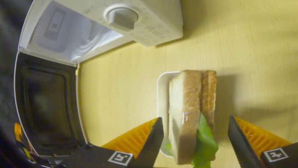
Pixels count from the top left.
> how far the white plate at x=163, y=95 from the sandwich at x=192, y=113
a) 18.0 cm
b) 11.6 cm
b) 11.6 cm
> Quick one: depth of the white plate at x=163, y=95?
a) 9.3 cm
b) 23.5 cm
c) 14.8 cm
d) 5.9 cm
b) 23.5 cm
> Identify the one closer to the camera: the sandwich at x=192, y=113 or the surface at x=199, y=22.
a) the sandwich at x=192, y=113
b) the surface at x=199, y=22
a) the sandwich at x=192, y=113
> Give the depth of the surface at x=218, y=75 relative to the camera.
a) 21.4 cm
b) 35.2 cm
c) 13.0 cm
a) 21.4 cm
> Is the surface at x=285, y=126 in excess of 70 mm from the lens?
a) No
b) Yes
b) Yes
